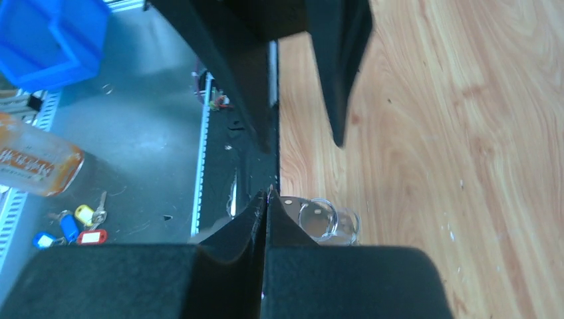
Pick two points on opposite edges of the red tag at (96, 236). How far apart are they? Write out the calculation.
Physical size ≈ 4.9 cm
Endpoints: (77, 237), (107, 236)
Size in the image = √((107 − 77)² + (237 − 236)²) = 30 px
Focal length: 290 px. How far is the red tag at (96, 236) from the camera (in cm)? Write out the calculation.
Distance = focal length × physical size ÷ size in the image = 290 × 4.9 ÷ 30 = 47.4 cm
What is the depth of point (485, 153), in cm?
36.8
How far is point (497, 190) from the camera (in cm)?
34.9
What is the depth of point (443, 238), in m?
0.342
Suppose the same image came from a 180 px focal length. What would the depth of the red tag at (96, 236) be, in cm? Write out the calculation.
Distance = focal length × physical size ÷ size in the image = 180 × 4.9 ÷ 30 = 29.4 cm
